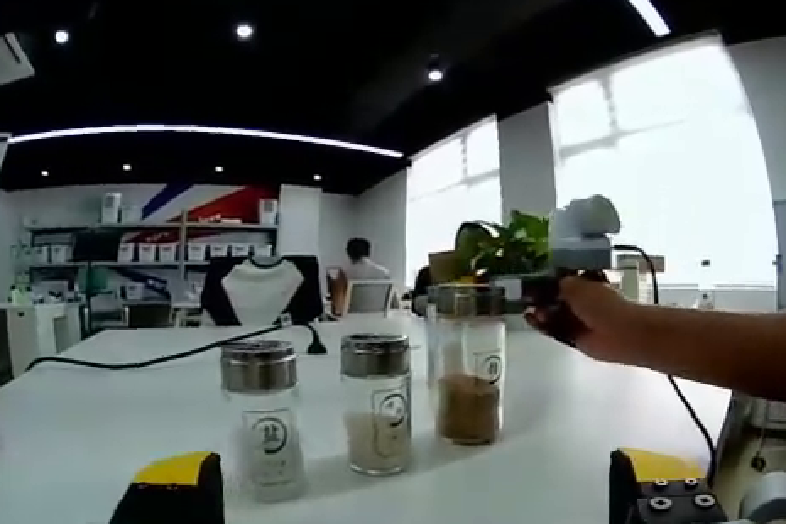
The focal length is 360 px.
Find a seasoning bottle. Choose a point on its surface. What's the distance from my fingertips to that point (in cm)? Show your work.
Where the fingertips would meet: at (411, 437), depth ≈ 12.4 cm
Seasoning bottle: at (376, 360), depth ≈ 20.9 cm
Forward = object depth - fingertip depth = 20.9 - 12.4 = 8.5 cm
Right of the fingertips ≈ -2.3 cm
Down from the fingertips ≈ -1.5 cm
Distance = √(forward² + right² + down²) = √(8.5² + (-2.3)² + (-1.5)²) = 8.9 cm
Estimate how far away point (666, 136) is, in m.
1.85
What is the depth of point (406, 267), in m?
4.59
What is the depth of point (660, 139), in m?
1.91
